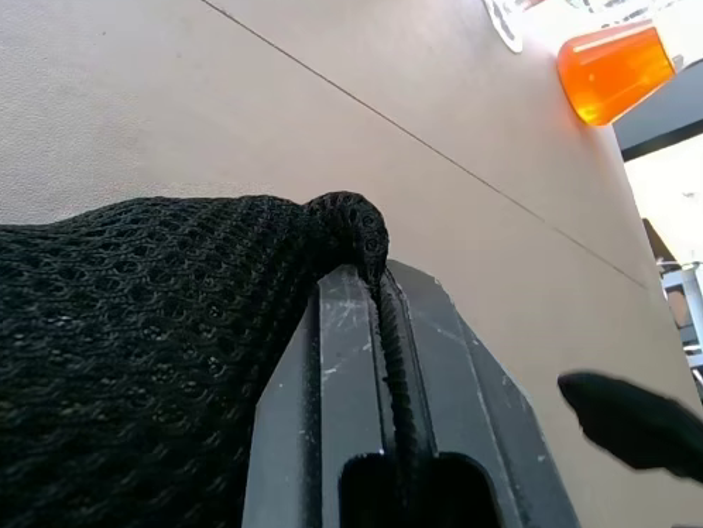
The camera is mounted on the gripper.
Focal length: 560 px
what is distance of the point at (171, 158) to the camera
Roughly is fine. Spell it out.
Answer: One hundred forty-six millimetres.
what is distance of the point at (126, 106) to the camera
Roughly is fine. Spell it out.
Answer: One hundred thirty-nine millimetres.
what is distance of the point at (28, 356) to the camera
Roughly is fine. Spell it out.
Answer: Sixty-three millimetres.
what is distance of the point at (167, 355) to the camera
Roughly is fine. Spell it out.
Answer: Seventy-two millimetres.
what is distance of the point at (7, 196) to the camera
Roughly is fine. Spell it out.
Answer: One hundred eight millimetres.
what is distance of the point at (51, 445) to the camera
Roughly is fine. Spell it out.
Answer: Fifty-nine millimetres.
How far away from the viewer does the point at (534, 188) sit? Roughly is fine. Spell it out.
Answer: Three hundred eighty-five millimetres.
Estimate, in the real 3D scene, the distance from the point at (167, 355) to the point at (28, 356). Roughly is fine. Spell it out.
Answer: Sixteen millimetres.
